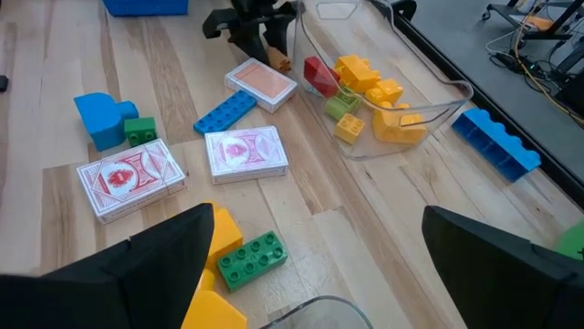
[request] How much do the fingers need to go left or right to get in line with the blue brick located at (x=224, y=115)? Say it as you would aloud.
[reply] one hundred four millimetres to the left
[request] how far ahead along the gripper direction is the blue brick located at (x=224, y=115)
Say it as you would aloud.
[reply] three hundred six millimetres
